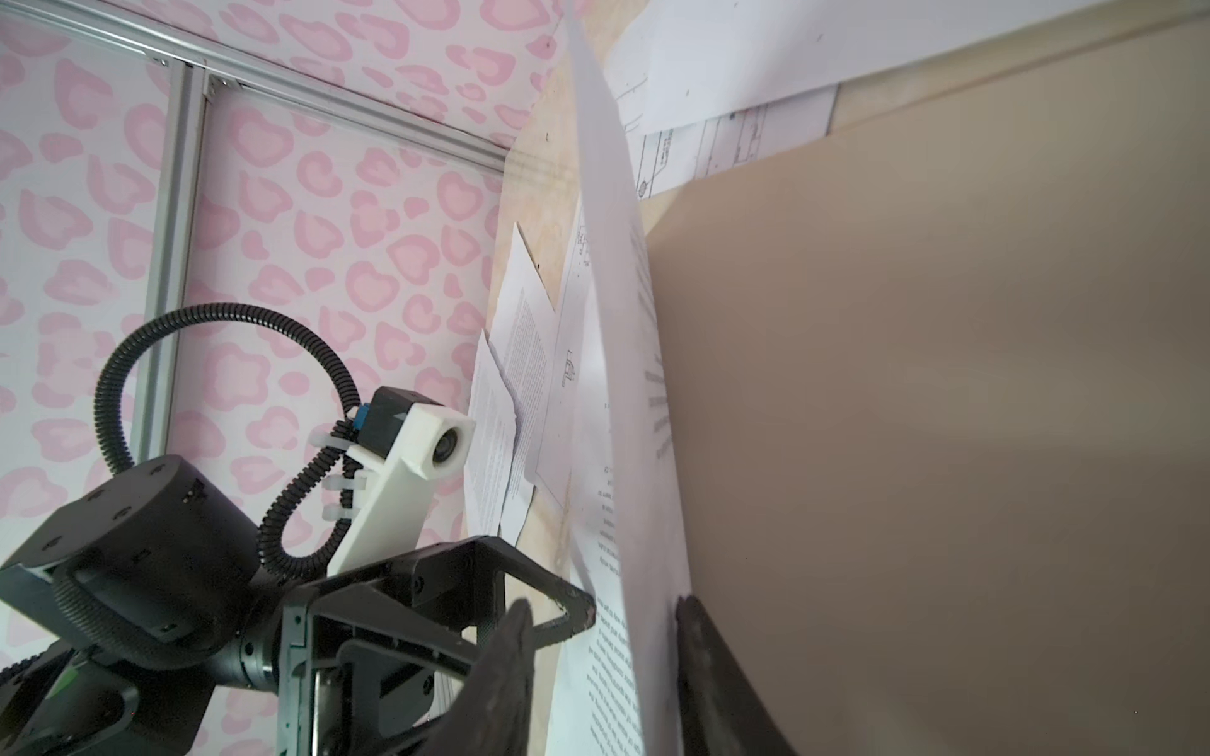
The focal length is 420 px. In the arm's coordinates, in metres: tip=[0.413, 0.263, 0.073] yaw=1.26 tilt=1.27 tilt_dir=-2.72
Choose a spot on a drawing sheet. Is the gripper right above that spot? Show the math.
Drawing sheet: pixel (737, 56)
Where the gripper would land: (790, 602)
Error right in the picture ≈ 0.011 m (measured parallel to the ground, though from here the point appears left of the landing spot)
Error up in the picture ≈ 0.182 m
Picture right, in the arm's axes = (cos(yaw), sin(yaw)) = (cos(1.26), sin(1.26)) = (0.306, 0.952)
Picture up, in the arm's axes = (-sin(yaw), cos(yaw)) = (-0.952, 0.306)
Move = error right * picture right + error up * picture up = 0.011 * (0.306, 0.952) + 0.182 * (-0.952, 0.306) = (-0.170, 0.066) m
New position = tip + move = (0.413, 0.263) + (-0.170, 0.066) = (0.243, 0.329) m
Length of the move = sqrt((-0.170)^2 + 0.066^2) = 0.182 m
Lined up (within 0.02 m)? 0.182 >= 0.02, so no
